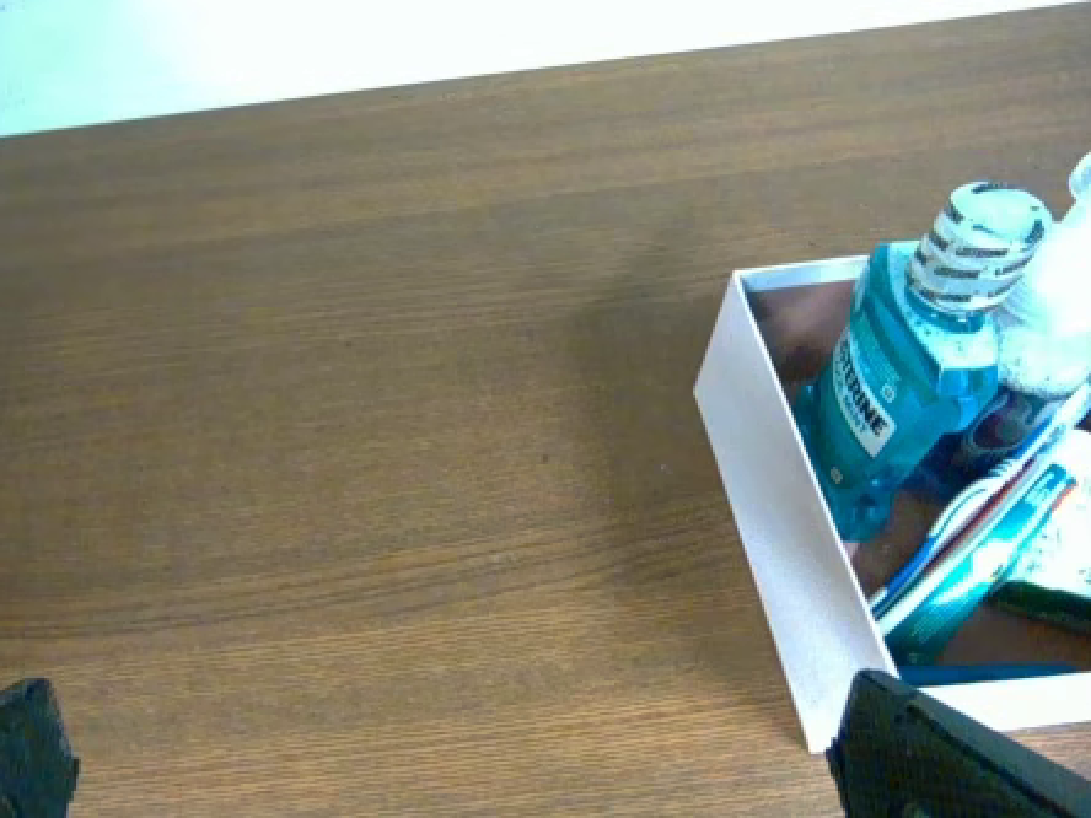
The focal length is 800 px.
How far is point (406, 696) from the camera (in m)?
0.352
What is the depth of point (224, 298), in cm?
49.2
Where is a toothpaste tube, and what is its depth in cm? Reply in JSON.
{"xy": [925, 617], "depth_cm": 33.5}
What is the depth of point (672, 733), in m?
0.338
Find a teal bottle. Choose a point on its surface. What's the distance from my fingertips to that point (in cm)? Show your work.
Where the fingertips would meet: at (451, 719), depth ~ 9.5 cm
Teal bottle: at (903, 389), depth ~ 29.3 cm
Ahead = object depth - fingertip depth = 29.3 - 9.5 = 19.8 cm
Right of the fingertips ~ 16.5 cm
Down from the fingertips ~ -5.1 cm
Distance = sqrt(ahead**2 + right**2 + down**2) = sqrt(19.8**2 + 16.5**2 + (-5.1)**2) = 26.3 cm
